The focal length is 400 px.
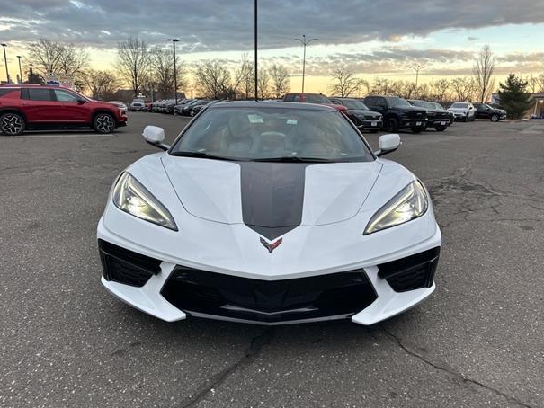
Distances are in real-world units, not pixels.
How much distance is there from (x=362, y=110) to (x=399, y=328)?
1748cm

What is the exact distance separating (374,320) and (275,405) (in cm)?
67

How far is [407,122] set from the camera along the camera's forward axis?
1865 centimetres

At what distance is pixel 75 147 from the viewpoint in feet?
36.5

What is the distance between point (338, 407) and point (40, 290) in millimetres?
2288

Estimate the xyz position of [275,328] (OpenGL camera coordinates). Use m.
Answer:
(0.02, -0.77, -2.48)

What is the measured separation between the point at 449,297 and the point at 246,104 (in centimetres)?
247

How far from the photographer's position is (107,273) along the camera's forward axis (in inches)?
93.0

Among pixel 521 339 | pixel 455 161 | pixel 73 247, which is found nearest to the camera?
pixel 521 339

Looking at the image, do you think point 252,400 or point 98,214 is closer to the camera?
point 252,400

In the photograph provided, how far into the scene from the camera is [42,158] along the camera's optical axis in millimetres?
9158

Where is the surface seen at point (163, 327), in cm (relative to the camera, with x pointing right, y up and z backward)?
(-66, -75, -248)

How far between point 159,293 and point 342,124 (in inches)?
92.0

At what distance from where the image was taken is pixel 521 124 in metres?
34.0

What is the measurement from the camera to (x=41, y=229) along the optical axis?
14.2ft

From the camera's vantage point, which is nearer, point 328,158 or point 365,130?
point 328,158

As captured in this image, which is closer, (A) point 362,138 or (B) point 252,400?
(B) point 252,400

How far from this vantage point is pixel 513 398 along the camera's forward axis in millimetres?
1929

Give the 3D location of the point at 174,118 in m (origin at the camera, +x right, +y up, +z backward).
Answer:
(-8.38, 7.42, -35.16)

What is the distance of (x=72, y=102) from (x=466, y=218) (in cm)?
1402

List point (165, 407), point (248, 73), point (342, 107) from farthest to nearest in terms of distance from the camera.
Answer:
point (248, 73) > point (342, 107) > point (165, 407)

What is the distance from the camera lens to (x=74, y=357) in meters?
2.21

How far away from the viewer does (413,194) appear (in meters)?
2.64
